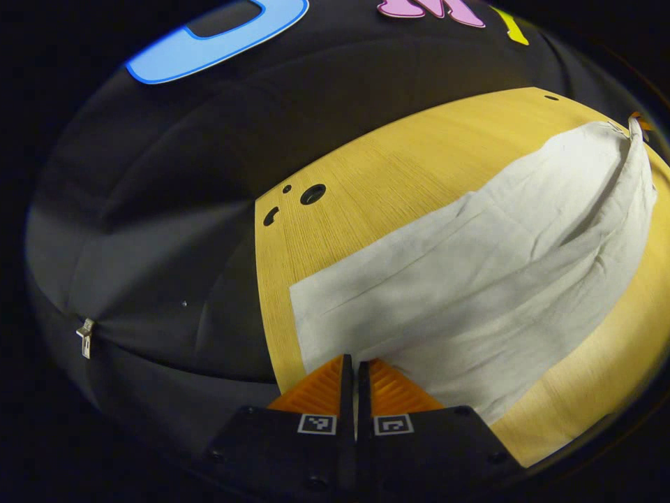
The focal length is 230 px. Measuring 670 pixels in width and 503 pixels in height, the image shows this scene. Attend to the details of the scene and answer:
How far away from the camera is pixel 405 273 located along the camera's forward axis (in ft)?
0.743

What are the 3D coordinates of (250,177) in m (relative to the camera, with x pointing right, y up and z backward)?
(-0.190, 0.183, -0.444)

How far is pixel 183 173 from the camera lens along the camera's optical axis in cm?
33.4

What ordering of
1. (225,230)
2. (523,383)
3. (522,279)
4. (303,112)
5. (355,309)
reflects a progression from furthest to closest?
(225,230) > (303,112) > (355,309) > (522,279) > (523,383)

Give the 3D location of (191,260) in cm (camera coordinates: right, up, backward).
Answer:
(-31.8, -2.0, -42.0)

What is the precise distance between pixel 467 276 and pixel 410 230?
97 mm

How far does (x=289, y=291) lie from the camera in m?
0.306

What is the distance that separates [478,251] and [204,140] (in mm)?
452

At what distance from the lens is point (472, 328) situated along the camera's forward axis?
0.491 feet

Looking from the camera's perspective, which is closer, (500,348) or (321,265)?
(500,348)

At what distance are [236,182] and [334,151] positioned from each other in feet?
0.768

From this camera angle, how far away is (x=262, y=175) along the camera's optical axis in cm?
45.5

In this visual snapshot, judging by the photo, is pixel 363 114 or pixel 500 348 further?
pixel 363 114

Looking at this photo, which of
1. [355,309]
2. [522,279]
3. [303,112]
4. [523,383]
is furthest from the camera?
[303,112]

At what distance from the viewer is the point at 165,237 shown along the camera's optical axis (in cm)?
38.4

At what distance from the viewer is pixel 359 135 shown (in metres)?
0.442

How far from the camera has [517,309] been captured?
138 mm

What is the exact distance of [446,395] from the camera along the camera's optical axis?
12.5 cm

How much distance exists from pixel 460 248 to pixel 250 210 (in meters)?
0.473

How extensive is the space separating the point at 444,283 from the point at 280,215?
335mm

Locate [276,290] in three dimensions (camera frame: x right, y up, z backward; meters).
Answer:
(-0.088, -0.066, -0.319)

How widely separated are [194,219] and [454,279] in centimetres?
50.2

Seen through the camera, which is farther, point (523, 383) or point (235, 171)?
point (235, 171)
